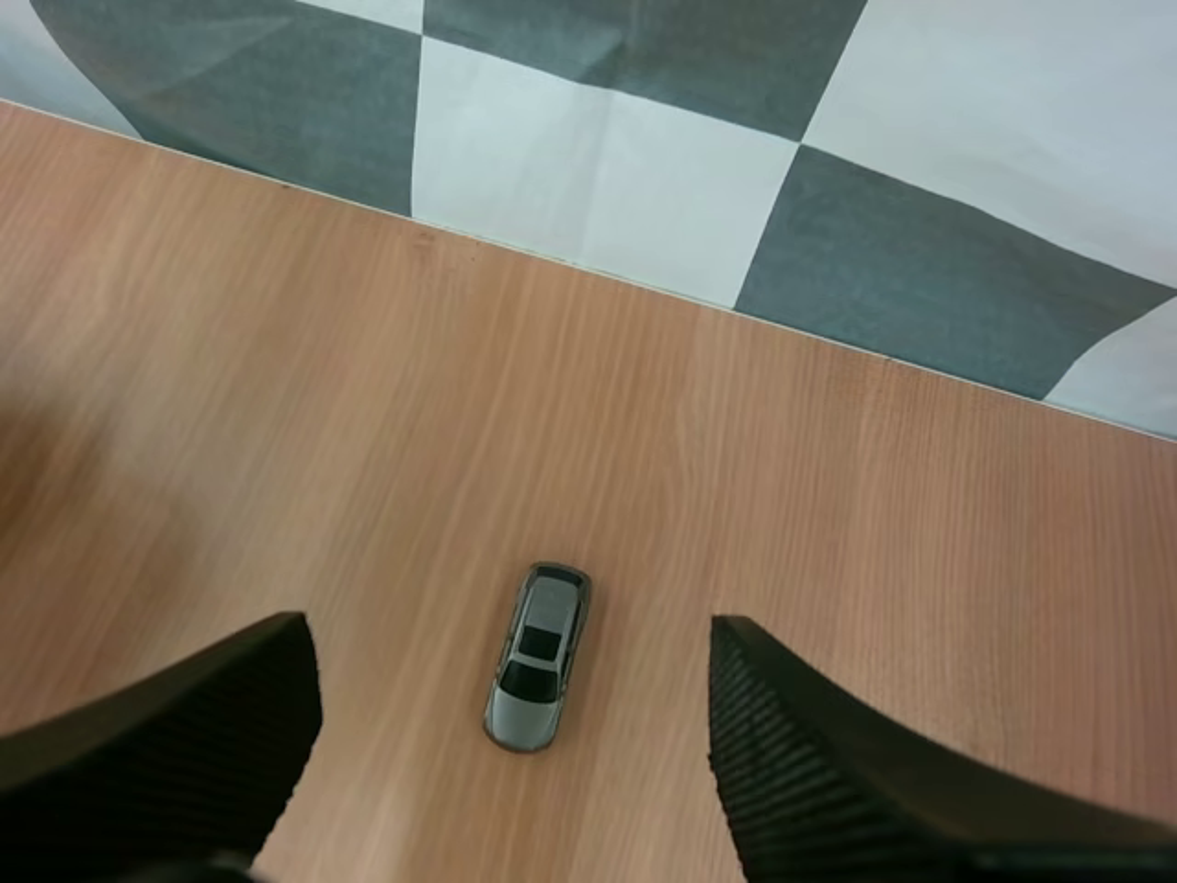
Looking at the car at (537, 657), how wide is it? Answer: 0.025m
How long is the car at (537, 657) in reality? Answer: 0.066m
